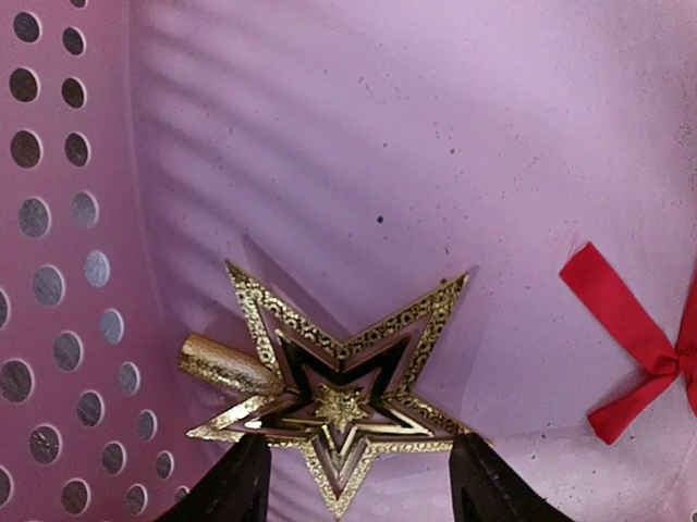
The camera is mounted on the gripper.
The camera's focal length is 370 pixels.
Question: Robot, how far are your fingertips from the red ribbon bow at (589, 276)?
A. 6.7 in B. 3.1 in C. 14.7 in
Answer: B. 3.1 in

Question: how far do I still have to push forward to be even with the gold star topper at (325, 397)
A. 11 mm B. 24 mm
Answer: A. 11 mm

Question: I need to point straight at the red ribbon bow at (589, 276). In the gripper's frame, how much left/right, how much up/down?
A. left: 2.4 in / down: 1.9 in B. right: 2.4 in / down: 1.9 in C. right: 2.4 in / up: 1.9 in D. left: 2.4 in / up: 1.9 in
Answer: C. right: 2.4 in / up: 1.9 in

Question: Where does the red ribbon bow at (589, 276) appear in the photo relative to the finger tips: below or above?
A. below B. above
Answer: B. above

